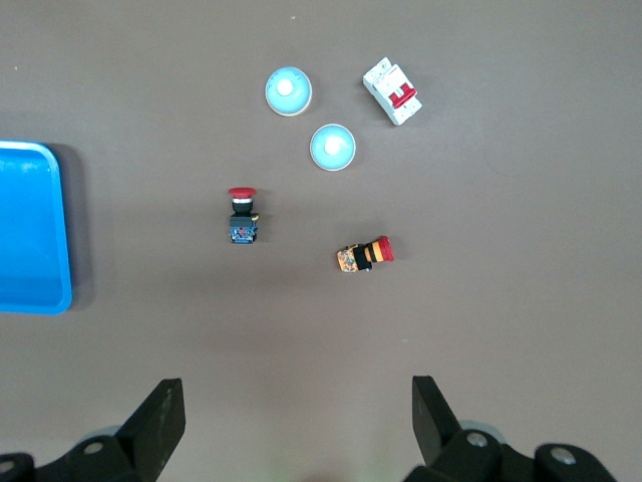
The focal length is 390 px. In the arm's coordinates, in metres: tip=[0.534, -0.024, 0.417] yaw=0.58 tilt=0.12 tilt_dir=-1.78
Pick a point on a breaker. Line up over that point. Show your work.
Breaker: at (392, 92)
Going straight down, the gripper lands at: (337, 225)
Gap right in the image ~ 0.070 m
Gap up in the image ~ 0.174 m
Image right, in the arm's axes = (cos(yaw), sin(yaw)) = (cos(0.58), sin(0.58)) = (0.836, 0.548)
Image up, in the arm's axes = (-sin(yaw), cos(yaw)) = (-0.548, 0.836)
Move = gap right * image right + gap up * image up = 0.070 * (0.836, 0.548) + 0.174 * (-0.548, 0.836) = (-0.037, 0.184) m
New position = tip + move = (0.534, -0.024) + (-0.037, 0.184) = (0.497, 0.160) m
Distance to move = sqrt((-0.037)**2 + 0.184**2) = 0.188 m
Lined up before the move (within 0.02 m)? 0.188 >= 0.02, so no
